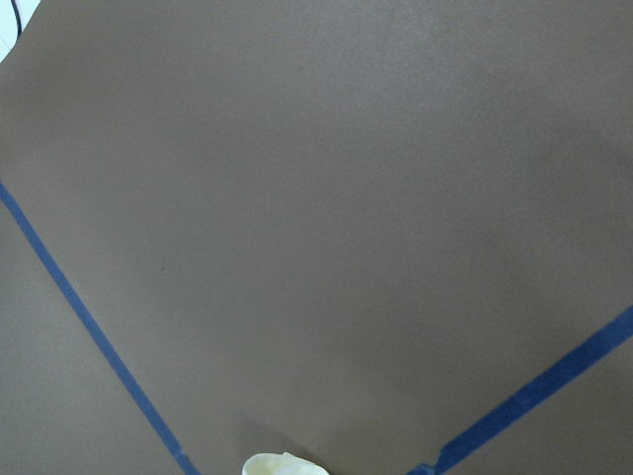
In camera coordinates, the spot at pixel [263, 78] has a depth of 26.5 centimeters.
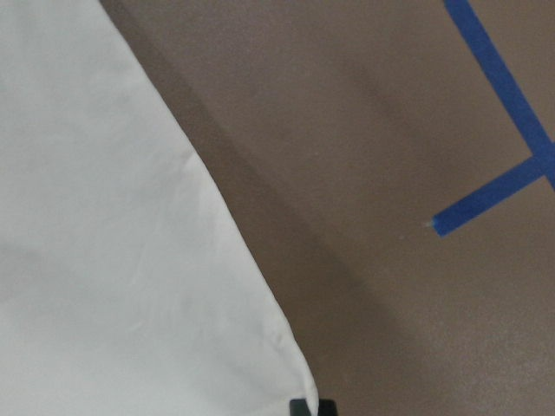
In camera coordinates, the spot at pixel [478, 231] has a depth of 17.9 centimeters.
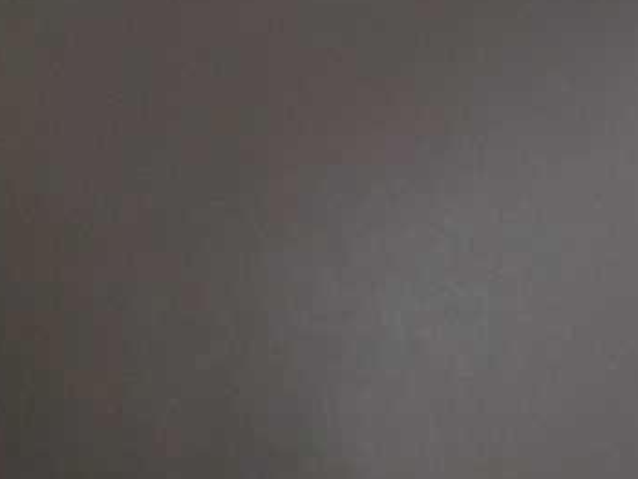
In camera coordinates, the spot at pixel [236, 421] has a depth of 18.1 centimeters.
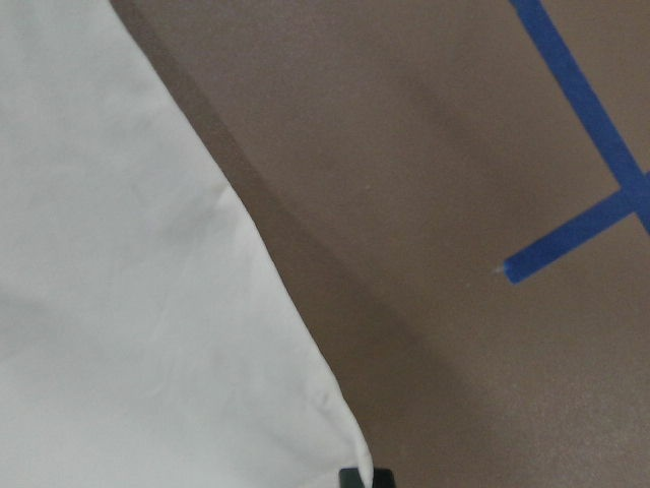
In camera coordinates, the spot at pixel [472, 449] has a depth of 18.1 centimeters.
